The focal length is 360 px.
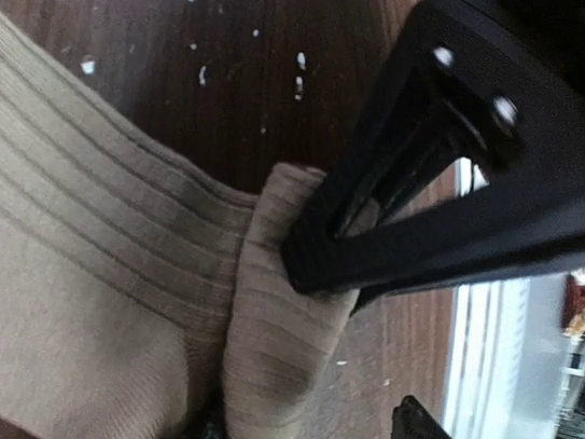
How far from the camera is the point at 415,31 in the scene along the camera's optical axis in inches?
2.87

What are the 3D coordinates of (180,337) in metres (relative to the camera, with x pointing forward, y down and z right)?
(0.087, 0.030, -0.029)

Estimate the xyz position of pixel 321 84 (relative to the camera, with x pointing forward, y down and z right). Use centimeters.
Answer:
(11.5, -4.5, 0.9)

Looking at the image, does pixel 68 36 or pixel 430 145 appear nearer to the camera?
pixel 68 36

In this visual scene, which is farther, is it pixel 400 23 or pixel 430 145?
pixel 400 23

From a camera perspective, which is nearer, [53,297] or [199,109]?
[53,297]

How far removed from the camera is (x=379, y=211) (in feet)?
0.321

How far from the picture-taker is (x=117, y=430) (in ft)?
0.224

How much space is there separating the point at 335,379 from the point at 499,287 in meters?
0.154

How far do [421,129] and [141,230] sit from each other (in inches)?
2.90

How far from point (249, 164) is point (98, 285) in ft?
0.167

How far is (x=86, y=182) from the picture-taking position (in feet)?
0.237

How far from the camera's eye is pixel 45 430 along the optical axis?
0.208 feet

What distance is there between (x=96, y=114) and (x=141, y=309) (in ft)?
0.154

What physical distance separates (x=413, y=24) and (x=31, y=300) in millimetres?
106

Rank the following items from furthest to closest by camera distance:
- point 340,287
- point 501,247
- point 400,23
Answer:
point 400,23
point 340,287
point 501,247

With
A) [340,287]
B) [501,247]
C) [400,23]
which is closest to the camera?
[501,247]

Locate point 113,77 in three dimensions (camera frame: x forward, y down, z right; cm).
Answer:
(7.5, -3.4, -4.3)

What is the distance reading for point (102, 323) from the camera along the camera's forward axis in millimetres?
75

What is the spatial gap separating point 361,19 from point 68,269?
13.0 cm

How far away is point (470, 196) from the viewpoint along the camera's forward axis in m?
0.059

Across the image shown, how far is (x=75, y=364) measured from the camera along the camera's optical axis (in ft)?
0.228

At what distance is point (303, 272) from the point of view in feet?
0.288
